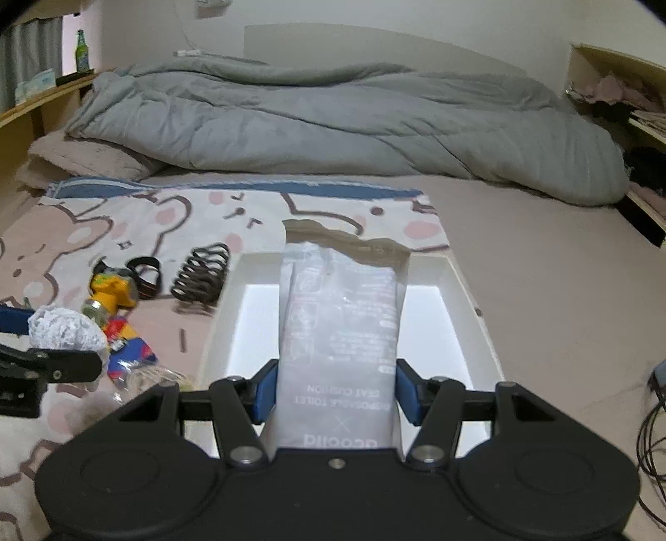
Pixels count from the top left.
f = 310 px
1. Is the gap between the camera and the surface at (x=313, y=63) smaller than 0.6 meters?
No
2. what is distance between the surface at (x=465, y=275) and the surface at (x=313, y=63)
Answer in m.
1.008 meters
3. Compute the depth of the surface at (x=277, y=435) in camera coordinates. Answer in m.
0.115 meters
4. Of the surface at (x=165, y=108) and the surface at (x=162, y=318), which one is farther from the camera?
The surface at (x=165, y=108)
